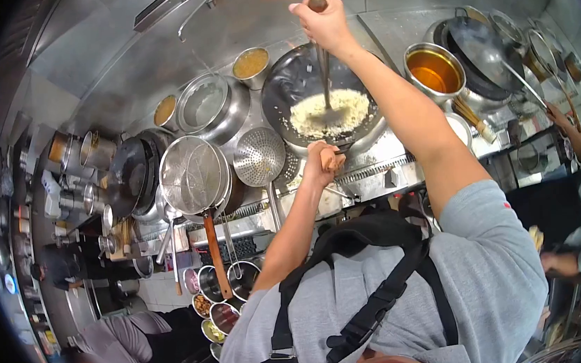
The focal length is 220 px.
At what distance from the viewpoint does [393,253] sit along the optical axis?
22.9cm

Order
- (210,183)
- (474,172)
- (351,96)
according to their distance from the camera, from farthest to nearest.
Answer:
1. (210,183)
2. (351,96)
3. (474,172)

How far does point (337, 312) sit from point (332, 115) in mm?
550

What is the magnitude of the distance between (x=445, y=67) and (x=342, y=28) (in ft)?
2.107

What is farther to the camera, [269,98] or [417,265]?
[269,98]

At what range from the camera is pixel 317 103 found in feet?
2.252

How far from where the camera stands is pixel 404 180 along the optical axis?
2.231 feet

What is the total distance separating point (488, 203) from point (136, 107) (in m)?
1.843

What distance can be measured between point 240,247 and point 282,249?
127.0cm

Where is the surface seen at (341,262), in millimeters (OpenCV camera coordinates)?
(71, 116, 284)

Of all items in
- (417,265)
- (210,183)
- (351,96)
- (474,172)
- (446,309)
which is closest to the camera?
(446,309)

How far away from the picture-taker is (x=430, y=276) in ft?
0.538

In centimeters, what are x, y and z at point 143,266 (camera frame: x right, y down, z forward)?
(-122.4, 70.3, 136.0)

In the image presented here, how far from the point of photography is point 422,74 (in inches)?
23.75

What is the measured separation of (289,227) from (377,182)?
389 mm

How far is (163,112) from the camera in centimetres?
101.2

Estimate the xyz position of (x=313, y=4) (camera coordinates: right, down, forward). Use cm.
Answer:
(2.8, -25.1, 22.7)

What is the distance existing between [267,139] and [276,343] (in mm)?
765

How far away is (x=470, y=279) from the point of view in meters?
0.132

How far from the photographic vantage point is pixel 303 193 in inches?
20.09

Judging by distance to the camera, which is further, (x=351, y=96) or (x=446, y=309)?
(x=351, y=96)

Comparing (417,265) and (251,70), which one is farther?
(251,70)

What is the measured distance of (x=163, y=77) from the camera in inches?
45.42
